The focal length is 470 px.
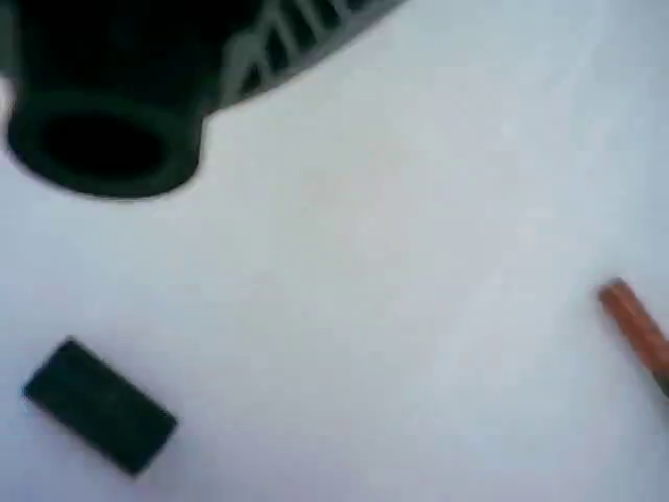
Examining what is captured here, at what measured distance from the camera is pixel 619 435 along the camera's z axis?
10.97 inches

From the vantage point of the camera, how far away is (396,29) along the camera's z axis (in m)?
0.288

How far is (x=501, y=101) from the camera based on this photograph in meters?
0.286

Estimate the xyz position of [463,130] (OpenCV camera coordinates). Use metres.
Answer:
(0.071, -0.073, 0.286)

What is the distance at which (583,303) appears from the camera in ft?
0.925

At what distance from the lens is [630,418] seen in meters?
0.279

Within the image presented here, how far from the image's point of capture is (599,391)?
11.03 inches

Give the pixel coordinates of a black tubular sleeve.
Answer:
[105, 146]

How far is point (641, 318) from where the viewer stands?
0.897 feet

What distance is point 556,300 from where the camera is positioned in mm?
282
